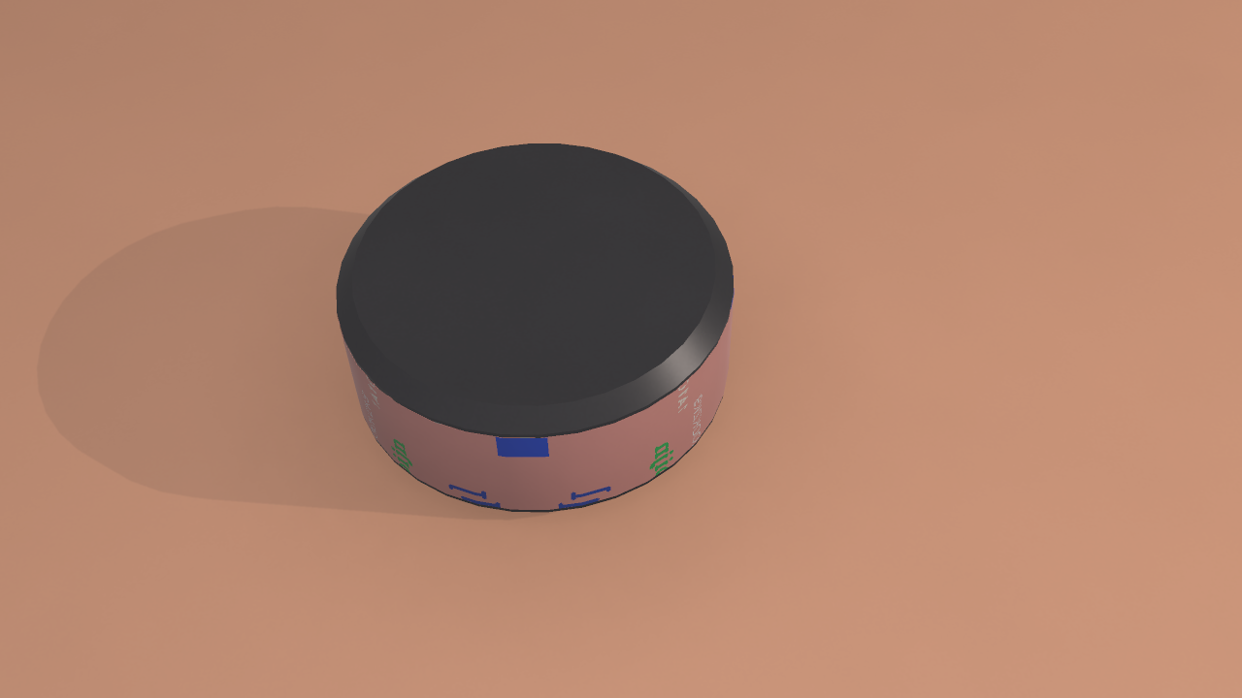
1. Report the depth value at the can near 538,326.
roughly 0.279 m
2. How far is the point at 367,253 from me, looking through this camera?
roughly 0.293 m
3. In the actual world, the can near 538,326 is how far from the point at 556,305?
roughly 0.007 m
